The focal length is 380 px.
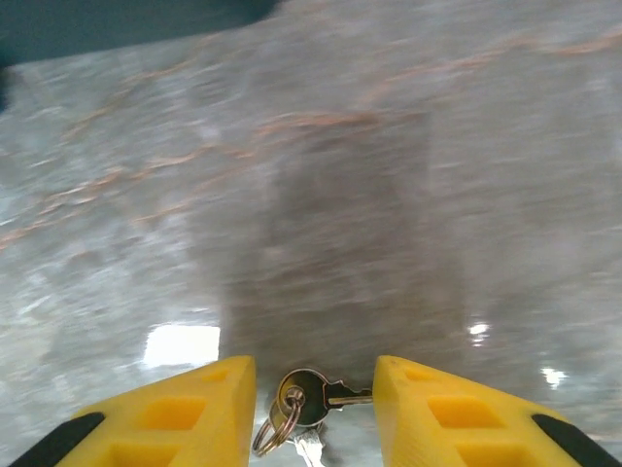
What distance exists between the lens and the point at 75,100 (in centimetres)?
8.9

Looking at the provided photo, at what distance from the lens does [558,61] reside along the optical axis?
0.08 m

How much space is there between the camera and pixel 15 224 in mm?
98

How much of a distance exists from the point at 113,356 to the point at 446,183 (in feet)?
0.32

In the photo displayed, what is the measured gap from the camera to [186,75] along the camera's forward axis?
0.09 metres

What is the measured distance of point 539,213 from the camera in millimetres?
83

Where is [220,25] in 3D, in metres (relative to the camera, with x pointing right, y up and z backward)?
(-0.021, 0.045, -0.082)

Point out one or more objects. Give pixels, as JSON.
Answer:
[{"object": "ring", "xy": [264, 433]}]

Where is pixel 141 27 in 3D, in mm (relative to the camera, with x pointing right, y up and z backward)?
(-39, 45, -84)

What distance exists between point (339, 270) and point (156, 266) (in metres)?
0.05

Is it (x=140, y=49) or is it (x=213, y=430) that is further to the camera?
(x=140, y=49)

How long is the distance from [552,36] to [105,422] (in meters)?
0.11

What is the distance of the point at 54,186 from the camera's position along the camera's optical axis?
94 millimetres

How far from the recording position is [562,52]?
7.6cm

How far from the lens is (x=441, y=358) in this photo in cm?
9.2

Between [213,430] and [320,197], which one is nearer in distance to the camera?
[213,430]

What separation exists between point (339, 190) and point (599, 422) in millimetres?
83
